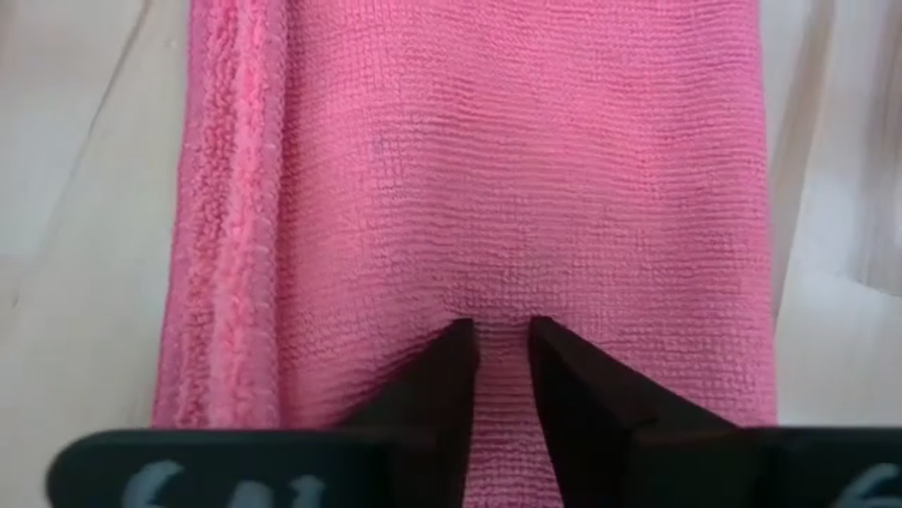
1. How much should the claw move across and up or down to aim at the pink towel at [481, 160]?
Left by 0.2 in, then up by 1.6 in
